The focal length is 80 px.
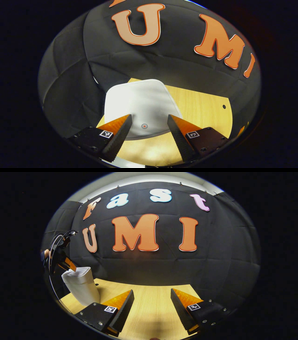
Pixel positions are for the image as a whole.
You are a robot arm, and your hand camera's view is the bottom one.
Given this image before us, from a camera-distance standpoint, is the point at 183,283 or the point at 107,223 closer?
the point at 107,223

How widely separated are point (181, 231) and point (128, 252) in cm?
44.2

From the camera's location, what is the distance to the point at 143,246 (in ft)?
1.739

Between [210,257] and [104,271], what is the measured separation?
1.039 metres

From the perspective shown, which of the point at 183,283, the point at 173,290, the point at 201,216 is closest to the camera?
the point at 173,290

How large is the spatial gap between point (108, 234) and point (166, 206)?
54.0cm

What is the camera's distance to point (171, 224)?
18.70 inches

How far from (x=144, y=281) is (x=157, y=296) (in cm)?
19.6

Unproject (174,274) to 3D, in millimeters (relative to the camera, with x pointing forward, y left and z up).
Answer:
(597, -216, -152)

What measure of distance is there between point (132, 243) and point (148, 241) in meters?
0.121

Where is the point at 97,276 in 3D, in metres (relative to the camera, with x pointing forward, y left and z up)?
(0.684, 0.594, -0.242)

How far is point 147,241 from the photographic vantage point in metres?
0.517

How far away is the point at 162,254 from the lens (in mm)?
546

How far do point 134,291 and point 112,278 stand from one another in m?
0.285

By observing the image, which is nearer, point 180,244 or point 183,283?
point 180,244

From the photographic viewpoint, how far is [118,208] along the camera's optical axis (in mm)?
460

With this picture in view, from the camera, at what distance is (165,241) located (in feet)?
1.686

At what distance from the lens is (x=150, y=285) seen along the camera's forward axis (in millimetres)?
658

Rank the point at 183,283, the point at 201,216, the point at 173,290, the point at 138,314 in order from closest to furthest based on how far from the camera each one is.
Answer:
the point at 173,290 < the point at 138,314 < the point at 201,216 < the point at 183,283

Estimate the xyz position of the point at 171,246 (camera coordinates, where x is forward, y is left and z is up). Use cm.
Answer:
(52.3, -16.0, 9.8)

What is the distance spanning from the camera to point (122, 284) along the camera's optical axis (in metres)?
0.652

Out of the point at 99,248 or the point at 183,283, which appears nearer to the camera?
the point at 99,248

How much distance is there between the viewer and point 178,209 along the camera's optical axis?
0.435 metres
